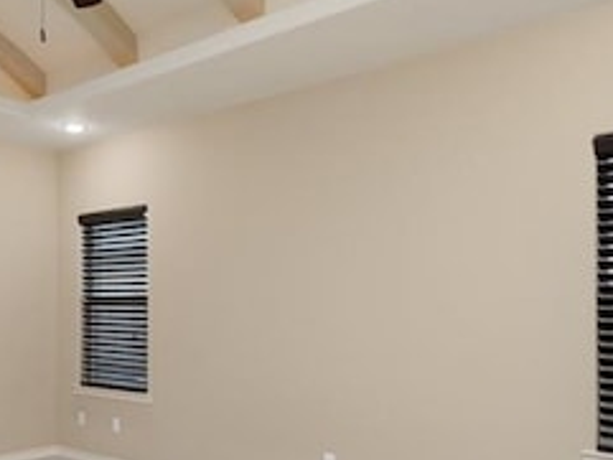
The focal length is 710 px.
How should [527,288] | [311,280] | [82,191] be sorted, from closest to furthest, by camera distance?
[527,288] < [311,280] < [82,191]

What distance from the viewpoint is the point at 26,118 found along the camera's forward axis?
210 inches

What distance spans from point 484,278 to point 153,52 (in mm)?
2577

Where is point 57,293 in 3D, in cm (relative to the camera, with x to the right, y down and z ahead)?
(-228, 59, 624)

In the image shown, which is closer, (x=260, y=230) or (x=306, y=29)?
(x=306, y=29)

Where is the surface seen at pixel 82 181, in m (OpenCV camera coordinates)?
(-1.97, -0.41, 6.13)

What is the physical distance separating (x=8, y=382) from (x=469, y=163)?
4187 mm

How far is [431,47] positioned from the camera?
4.10 m

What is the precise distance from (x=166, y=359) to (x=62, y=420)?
5.06 ft

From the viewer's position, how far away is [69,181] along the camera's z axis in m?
6.24

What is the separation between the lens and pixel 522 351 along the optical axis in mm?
3659

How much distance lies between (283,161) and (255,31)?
103cm

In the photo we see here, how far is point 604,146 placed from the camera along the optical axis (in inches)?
139

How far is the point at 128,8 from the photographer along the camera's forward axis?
4.63 metres

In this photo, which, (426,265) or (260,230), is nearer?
(426,265)

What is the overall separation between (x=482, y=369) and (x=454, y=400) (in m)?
0.24

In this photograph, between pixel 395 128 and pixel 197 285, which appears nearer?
pixel 395 128

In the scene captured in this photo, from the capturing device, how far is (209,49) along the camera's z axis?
4.18m

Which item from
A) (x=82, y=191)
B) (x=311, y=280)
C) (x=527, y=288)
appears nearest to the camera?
(x=527, y=288)

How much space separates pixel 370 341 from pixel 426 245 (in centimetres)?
66

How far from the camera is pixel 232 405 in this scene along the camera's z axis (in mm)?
4849

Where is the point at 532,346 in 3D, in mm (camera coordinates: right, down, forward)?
(1106, 598, 3629)

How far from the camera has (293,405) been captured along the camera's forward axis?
453 cm
